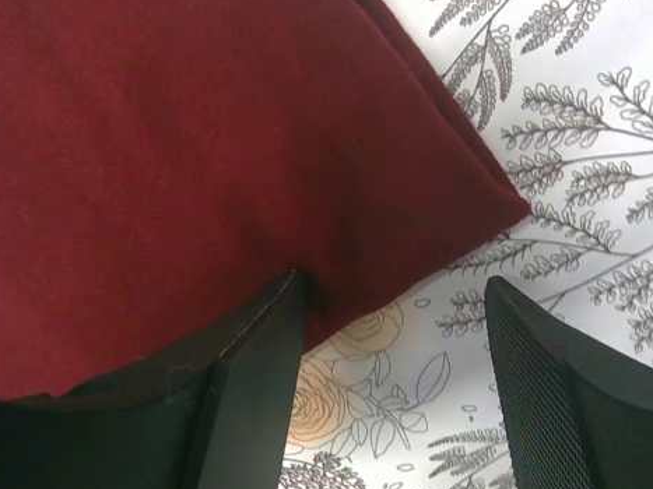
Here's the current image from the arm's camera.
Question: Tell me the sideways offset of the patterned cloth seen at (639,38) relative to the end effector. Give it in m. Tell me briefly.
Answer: From here, 0.056 metres right.

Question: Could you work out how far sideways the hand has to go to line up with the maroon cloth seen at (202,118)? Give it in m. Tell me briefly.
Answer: 0.045 metres left.

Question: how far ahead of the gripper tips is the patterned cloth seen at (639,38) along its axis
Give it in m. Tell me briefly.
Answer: Estimated 0.030 metres.

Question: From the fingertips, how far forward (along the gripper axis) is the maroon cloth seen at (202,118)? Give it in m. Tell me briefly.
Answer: The maroon cloth seen at (202,118): 0.019 metres.

